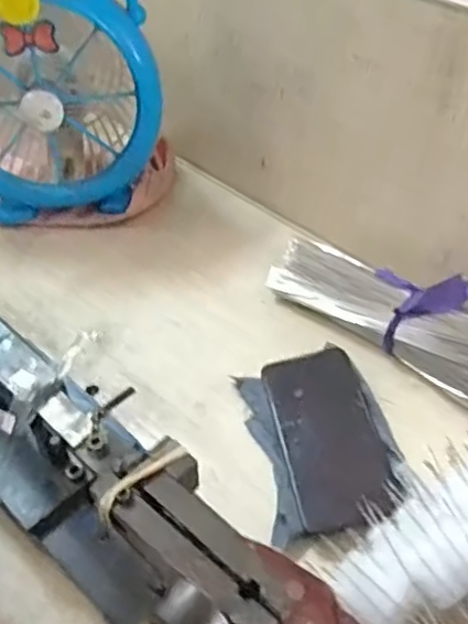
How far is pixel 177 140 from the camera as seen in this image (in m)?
0.782

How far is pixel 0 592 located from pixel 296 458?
244 mm

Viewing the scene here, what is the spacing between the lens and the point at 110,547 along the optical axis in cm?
42.7

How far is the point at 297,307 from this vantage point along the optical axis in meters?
0.645

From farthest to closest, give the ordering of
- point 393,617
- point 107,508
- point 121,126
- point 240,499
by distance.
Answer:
point 121,126
point 240,499
point 393,617
point 107,508

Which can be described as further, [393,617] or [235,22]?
[235,22]

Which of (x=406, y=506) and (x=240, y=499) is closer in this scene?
(x=406, y=506)

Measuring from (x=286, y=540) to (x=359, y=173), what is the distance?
0.349 meters

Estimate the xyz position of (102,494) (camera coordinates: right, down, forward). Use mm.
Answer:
(-69, 95, 334)

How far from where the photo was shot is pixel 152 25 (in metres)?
0.715

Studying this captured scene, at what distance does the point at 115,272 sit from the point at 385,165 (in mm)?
286

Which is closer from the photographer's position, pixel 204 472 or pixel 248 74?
pixel 204 472

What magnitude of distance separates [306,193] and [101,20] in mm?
257

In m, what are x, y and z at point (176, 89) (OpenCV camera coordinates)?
(-0.066, -0.253, 0.756)

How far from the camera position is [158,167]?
756mm

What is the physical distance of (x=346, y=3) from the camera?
54.2 cm

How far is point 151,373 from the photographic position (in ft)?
1.913

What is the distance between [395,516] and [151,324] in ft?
0.983

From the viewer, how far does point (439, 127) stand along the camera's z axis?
0.539 metres

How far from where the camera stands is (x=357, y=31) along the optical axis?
1.803 feet

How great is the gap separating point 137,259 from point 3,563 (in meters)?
0.326

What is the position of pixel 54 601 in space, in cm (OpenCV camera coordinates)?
(-13.0, 20.9, 45.7)

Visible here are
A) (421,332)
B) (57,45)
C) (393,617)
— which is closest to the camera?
(393,617)
